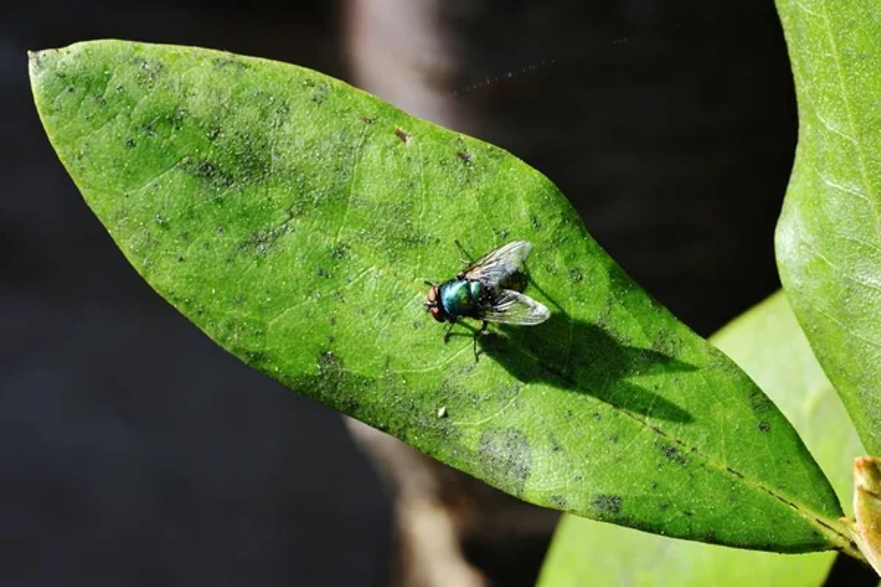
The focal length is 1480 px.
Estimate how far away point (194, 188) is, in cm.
11.3
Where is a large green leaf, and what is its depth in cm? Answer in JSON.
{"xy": [354, 264], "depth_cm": 11.5}
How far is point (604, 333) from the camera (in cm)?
11.9
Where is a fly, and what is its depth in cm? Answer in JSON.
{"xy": [488, 292], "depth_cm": 12.5}
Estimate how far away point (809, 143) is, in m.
0.120
